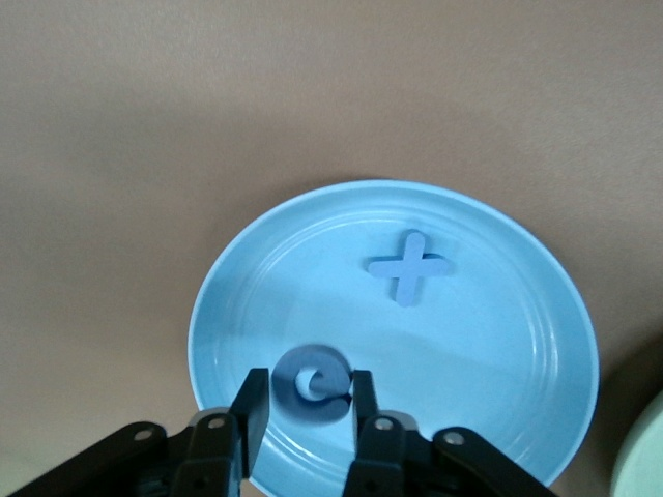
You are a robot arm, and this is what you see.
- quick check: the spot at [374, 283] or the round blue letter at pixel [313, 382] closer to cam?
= round blue letter at pixel [313, 382]
